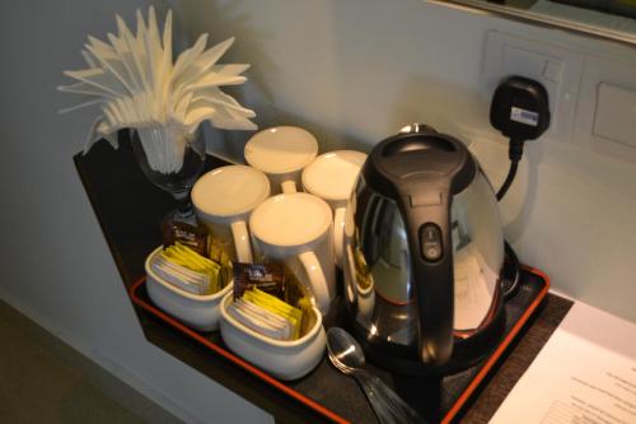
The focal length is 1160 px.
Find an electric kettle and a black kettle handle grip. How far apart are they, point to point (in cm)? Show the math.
Electric kettle: pixel (422, 255), depth ≈ 94.8 cm
Black kettle handle grip: pixel (431, 271), depth ≈ 94.7 cm
Difference in the image plane ≈ 1.5 cm
Depth difference = 94.8 - 94.7 = 0.1 cm
Total distance = sqrt(difference in the image plane^2 + depth difference^2) = sqrt(1.5^2 + 0.1^2) = 1.5 cm
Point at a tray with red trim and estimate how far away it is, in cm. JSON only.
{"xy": [346, 390], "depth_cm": 107.4}
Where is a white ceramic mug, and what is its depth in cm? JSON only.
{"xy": [298, 241], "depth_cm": 109.2}
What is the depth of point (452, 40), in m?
1.06
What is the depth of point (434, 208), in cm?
95.5
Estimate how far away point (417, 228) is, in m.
0.95
